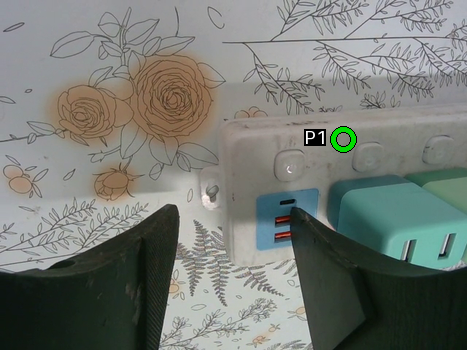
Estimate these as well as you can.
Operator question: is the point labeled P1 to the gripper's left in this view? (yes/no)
No.
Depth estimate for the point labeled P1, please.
5.4 in.
